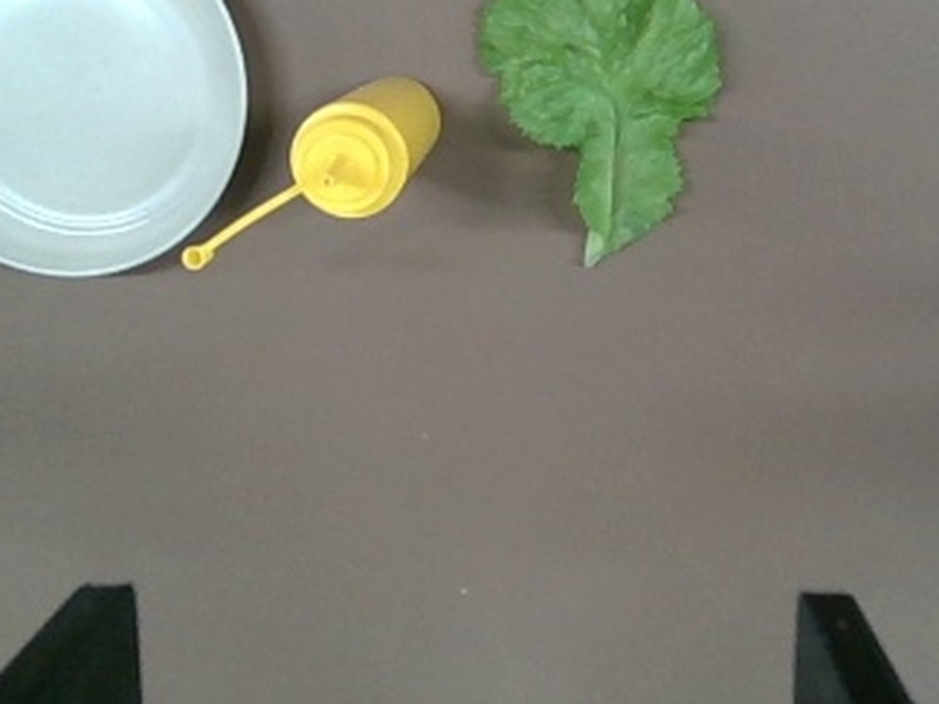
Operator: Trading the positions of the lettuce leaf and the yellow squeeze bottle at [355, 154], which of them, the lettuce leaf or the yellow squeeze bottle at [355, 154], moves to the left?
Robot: the lettuce leaf
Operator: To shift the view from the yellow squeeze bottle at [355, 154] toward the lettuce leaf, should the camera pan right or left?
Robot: right
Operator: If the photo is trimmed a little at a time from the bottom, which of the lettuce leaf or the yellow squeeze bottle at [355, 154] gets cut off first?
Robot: the yellow squeeze bottle
